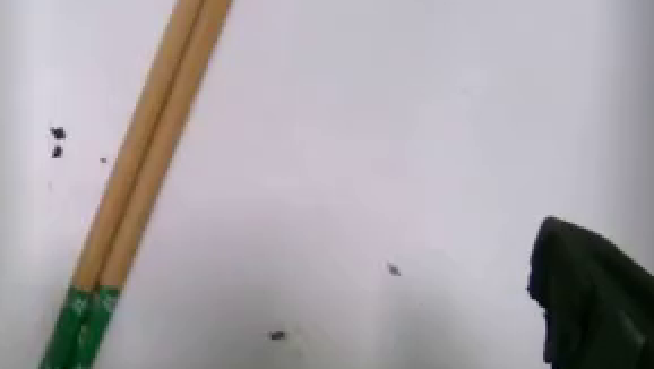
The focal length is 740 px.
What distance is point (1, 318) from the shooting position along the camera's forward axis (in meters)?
0.201

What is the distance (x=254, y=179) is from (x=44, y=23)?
77 mm

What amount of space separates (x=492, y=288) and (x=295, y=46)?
0.298 ft

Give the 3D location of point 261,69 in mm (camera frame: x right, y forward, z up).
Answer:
(-20, 216, 33)

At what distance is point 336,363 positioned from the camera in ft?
0.706

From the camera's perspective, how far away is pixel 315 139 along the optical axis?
0.217 metres

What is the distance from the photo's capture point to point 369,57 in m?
0.221

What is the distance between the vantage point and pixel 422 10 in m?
0.224

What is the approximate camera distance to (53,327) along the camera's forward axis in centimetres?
20.4

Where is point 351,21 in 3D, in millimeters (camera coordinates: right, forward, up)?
(6, 220, 46)

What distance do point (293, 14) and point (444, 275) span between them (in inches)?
3.43

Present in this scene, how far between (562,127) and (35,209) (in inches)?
6.15

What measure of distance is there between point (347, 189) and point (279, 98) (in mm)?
33

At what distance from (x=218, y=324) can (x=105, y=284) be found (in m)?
0.035

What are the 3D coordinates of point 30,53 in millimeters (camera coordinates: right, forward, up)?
(-87, 209, 39)

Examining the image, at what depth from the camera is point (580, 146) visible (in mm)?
233

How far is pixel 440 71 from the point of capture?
0.738ft

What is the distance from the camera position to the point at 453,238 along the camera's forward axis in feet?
0.733
